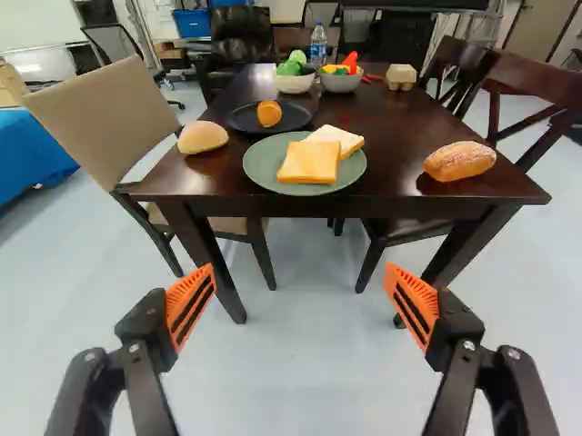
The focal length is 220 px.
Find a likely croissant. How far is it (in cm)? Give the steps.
Position in the image: (461, 161)
Edge pixels: (454, 142), (463, 178)
Span in pixels = sqrt((463 - 454)**2 + (178 - 142)**2) = 37 px
Physical span ~ 7.1 cm
Distance from the camera = focal length * physical span / span in pixels = 220 * 7.1 / 37 = 42.2 cm
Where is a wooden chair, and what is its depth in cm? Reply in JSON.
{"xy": [536, 81], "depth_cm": 59.6}
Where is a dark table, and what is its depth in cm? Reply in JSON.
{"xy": [391, 136], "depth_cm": 56.4}
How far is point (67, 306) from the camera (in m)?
1.002
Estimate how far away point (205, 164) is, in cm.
47.4
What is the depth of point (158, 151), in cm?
203.1
